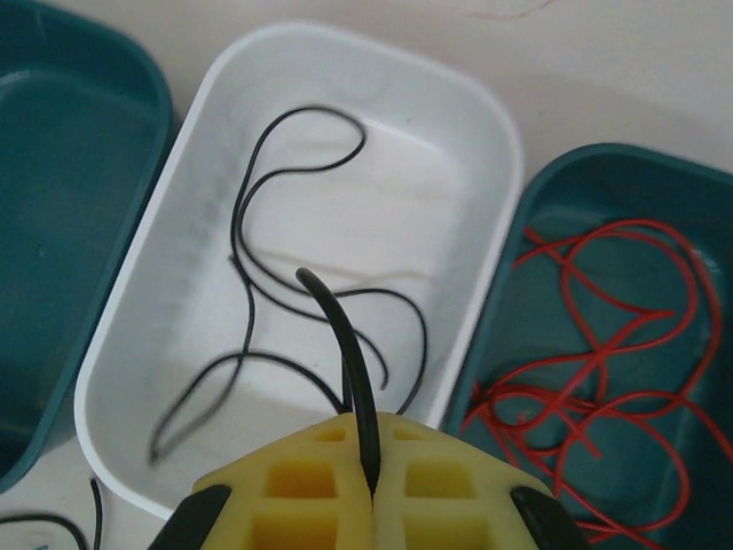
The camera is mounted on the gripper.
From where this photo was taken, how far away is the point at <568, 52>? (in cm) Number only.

28.6

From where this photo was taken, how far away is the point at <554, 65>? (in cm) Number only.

28.6

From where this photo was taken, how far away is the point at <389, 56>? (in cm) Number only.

22.1

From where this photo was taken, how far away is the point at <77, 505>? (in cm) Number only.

26.4

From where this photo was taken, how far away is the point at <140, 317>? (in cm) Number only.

23.0

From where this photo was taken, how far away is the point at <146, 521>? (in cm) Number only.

26.3

